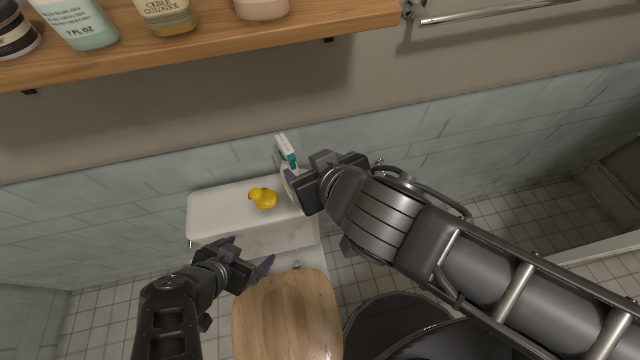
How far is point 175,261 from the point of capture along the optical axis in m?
1.418

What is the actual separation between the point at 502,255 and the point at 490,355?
0.487 meters

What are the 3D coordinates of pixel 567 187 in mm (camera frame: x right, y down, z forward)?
(1668, 51, 1652)

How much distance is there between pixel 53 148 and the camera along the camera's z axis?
58.4 cm

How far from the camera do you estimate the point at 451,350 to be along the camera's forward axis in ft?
1.651

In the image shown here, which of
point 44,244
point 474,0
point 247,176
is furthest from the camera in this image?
point 44,244

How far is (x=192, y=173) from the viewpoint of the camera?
2.518 ft

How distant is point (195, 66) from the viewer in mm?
493

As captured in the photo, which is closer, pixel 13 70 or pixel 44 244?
pixel 13 70

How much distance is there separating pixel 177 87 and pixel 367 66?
42.7 centimetres

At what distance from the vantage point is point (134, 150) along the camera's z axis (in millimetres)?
645

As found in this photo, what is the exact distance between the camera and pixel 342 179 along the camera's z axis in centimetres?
26.4

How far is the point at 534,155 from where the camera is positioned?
125.2cm

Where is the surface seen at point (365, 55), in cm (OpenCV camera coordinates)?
(10.3, -28.3, 55.7)

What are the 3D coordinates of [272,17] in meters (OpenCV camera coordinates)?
(-0.060, -0.206, 0.310)

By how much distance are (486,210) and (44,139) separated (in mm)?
2022

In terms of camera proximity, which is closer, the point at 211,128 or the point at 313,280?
the point at 211,128

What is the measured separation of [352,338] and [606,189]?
182.1 centimetres

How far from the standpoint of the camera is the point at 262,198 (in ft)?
2.434

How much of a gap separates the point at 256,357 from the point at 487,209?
1568mm

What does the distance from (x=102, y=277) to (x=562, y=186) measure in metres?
2.918

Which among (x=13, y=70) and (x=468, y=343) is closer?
(x=13, y=70)

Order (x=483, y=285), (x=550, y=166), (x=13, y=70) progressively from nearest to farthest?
(x=483, y=285)
(x=13, y=70)
(x=550, y=166)
